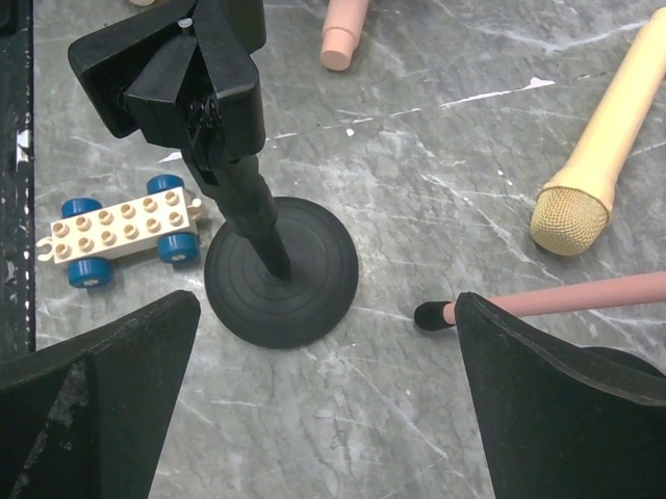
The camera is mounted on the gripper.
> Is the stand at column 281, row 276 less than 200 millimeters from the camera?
no
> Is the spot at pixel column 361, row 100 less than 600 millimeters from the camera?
yes
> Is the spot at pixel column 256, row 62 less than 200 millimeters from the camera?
no
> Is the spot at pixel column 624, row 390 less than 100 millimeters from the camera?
yes
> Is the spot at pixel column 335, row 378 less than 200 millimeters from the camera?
no
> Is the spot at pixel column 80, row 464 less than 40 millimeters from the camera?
no
